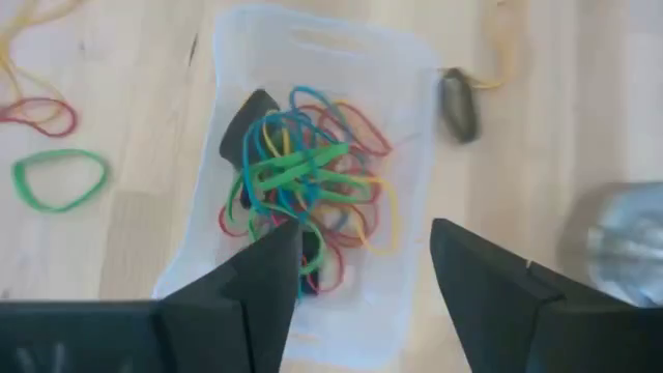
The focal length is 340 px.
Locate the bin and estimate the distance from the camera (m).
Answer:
(409, 155), 0.280 m

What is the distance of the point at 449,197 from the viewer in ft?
0.913

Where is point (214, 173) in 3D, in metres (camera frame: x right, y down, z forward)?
(-0.090, -0.010, 0.266)

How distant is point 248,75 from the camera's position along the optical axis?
0.278m

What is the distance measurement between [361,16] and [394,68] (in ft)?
0.182

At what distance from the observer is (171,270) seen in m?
0.255

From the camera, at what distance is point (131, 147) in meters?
0.264

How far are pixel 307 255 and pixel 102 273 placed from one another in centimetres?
15.7

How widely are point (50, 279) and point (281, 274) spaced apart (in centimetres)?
25.9

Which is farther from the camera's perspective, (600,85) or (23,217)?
(600,85)

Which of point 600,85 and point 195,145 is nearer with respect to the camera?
point 195,145

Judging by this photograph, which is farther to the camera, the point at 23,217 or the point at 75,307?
the point at 23,217

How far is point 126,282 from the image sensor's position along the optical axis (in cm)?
25.1

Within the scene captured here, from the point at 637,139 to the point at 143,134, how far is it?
0.425 meters

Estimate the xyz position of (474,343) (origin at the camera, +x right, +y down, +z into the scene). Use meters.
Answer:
(0.035, 0.038, 0.081)

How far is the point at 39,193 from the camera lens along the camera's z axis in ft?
0.834

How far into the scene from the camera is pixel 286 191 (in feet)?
0.749

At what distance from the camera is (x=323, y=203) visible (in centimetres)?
25.4
